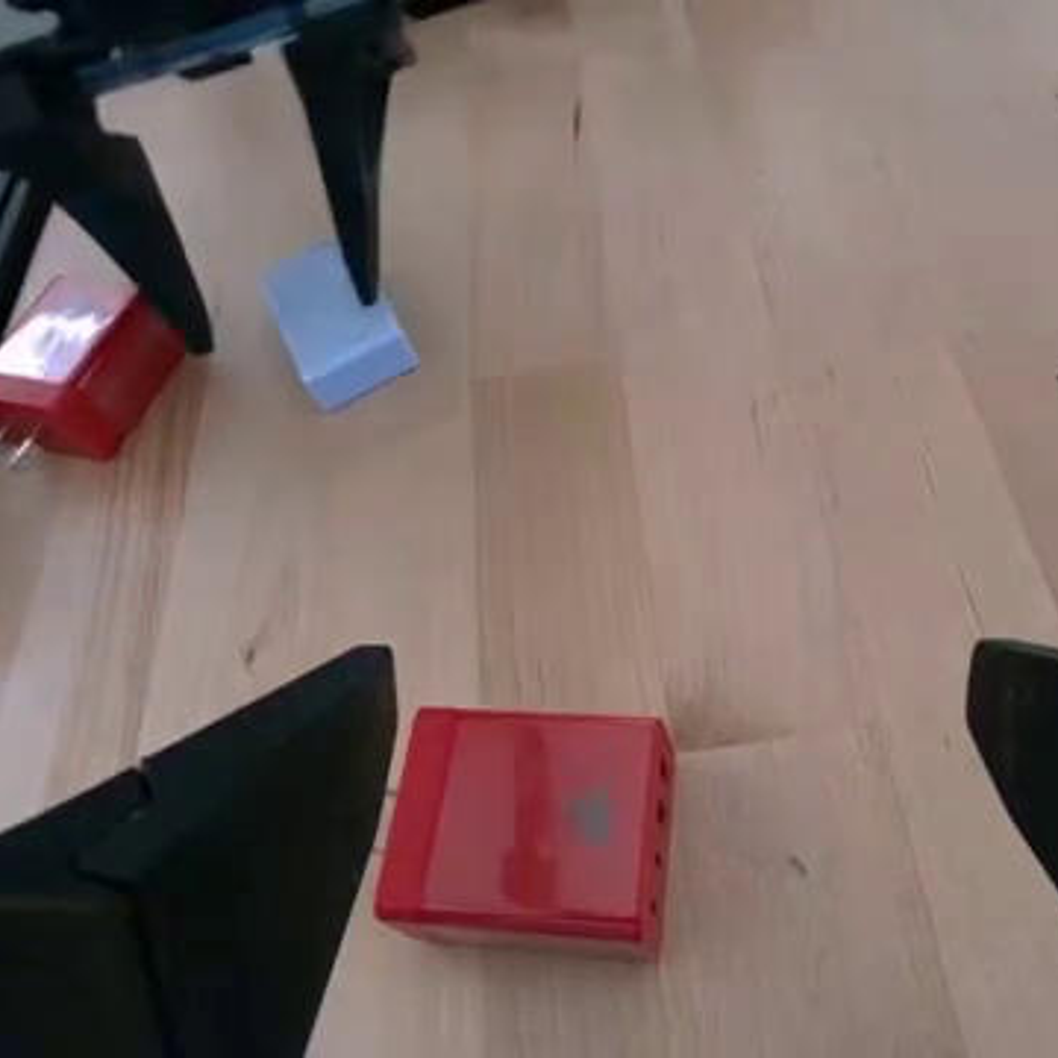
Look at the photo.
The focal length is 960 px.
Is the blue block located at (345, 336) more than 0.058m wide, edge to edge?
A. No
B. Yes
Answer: A. No
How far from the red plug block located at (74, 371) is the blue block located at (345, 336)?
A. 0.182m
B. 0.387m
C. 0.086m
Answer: C. 0.086m
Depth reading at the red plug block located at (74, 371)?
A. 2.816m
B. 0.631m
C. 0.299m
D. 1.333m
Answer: C. 0.299m
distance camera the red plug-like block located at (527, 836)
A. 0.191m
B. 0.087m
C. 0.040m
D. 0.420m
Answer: A. 0.191m
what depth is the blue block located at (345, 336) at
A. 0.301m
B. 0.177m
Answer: A. 0.301m
